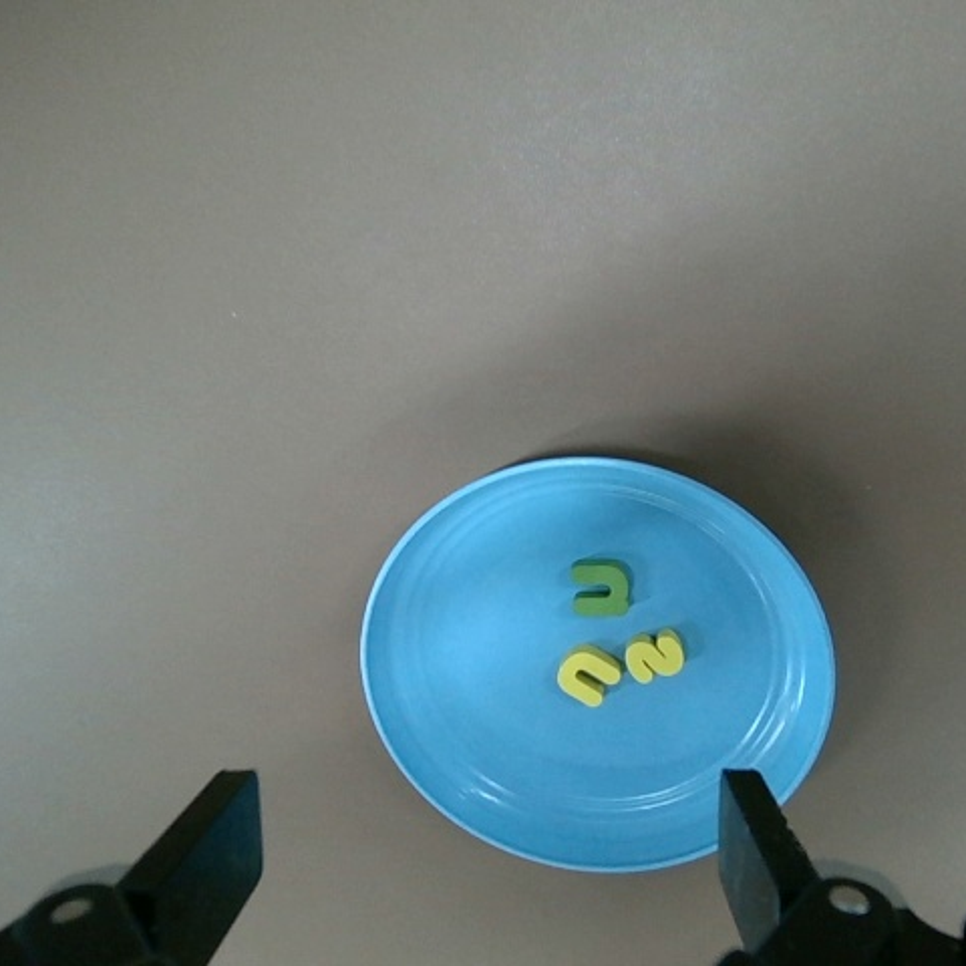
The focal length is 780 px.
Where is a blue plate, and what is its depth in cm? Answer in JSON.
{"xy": [564, 783], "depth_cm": 36.2}
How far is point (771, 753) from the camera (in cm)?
33.4
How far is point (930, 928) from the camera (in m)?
0.105
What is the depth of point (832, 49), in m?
0.263
